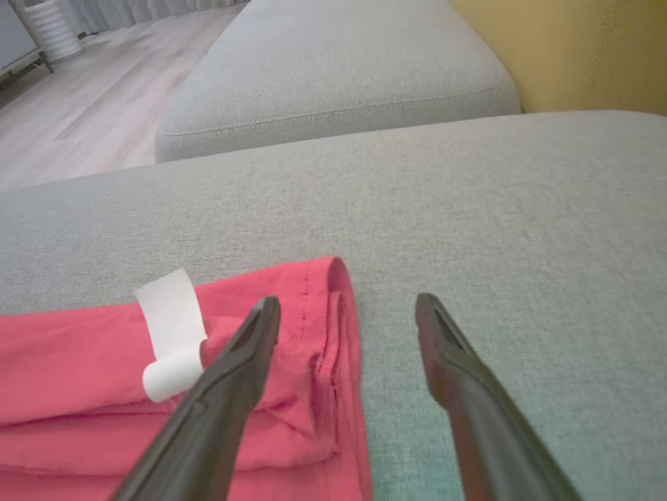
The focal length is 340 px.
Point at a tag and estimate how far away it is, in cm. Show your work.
Pixel: (171, 335)
Edges: (150, 337), (205, 331)
Span in pixels = √((205 - 150)² + (337 - 331)²) = 55 px
Real span ≈ 2.5 cm
Distance = focal length × real span / span in pixels = 340 × 2.5 / 55 = 15.5 cm
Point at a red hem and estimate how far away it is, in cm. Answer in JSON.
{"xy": [321, 327], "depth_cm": 15.5}
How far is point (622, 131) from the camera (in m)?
0.287
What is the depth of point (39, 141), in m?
1.456
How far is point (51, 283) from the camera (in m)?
0.229
